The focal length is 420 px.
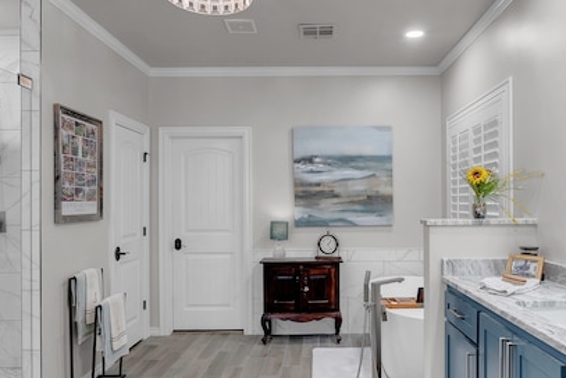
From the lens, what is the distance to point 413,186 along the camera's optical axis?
446 cm

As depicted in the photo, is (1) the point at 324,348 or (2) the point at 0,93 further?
(1) the point at 324,348

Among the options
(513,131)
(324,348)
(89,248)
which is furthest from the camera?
(324,348)

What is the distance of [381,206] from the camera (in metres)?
4.42

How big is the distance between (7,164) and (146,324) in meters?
2.23

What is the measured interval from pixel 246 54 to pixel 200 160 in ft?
3.94

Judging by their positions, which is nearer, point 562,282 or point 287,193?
point 562,282

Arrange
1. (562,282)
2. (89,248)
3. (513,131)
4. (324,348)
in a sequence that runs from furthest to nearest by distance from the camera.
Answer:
(324,348)
(89,248)
(513,131)
(562,282)

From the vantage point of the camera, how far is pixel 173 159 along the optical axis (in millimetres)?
4543

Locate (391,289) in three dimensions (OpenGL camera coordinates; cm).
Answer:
(100, -94, -385)

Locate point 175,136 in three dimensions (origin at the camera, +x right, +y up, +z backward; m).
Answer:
(-1.15, 0.55, -4.54)

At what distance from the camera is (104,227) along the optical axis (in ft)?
11.5

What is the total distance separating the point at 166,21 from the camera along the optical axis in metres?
3.38

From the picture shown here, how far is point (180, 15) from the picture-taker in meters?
3.27

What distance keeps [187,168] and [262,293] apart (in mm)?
1563

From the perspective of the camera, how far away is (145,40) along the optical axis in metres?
3.78

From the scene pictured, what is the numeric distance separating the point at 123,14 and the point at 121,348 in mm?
2545

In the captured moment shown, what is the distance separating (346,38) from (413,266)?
2.38 metres

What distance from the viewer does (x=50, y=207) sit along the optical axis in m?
2.81

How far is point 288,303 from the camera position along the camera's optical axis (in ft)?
13.4

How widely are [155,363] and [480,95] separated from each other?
3507mm

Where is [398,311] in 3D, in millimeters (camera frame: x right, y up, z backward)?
(847, -907, -3037)
